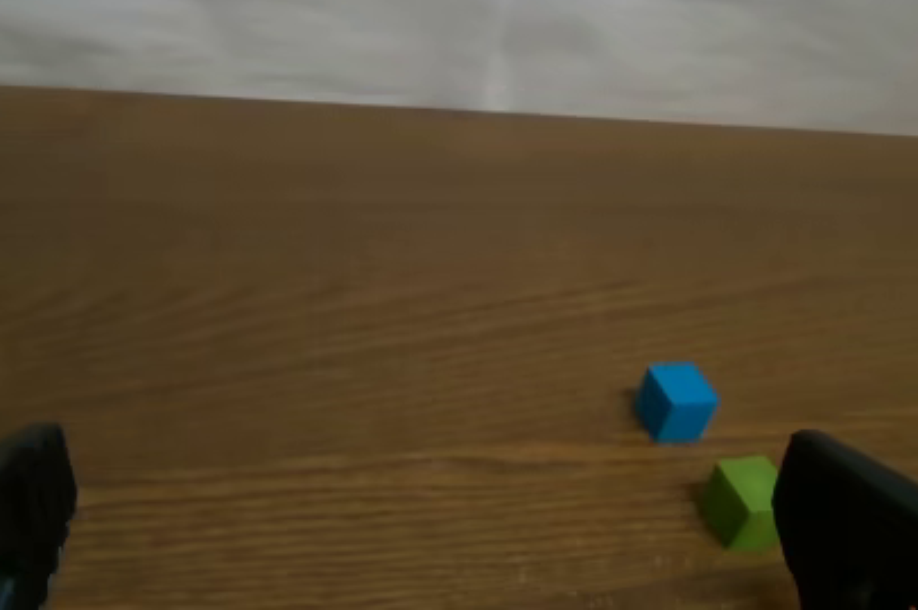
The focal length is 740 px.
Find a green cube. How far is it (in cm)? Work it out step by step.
Pixel: (735, 500)
Opposite edges: (738, 459), (738, 550)
Size in the image = 550 - 459 = 91 px
Physical size ~ 3.7 cm
Depth = focal length * physical size / size in the image = 740 * 3.7 / 91 = 30.1 cm
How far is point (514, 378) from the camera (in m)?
0.38
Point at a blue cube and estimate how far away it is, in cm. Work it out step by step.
Pixel: (674, 403)
Opposite edges: (636, 402), (715, 402)
Size in the image = 715 - 636 = 79 px
Physical size ~ 3.7 cm
Depth = focal length * physical size / size in the image = 740 * 3.7 / 79 = 34.7 cm
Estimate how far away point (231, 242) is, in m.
0.45
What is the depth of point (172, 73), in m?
0.61
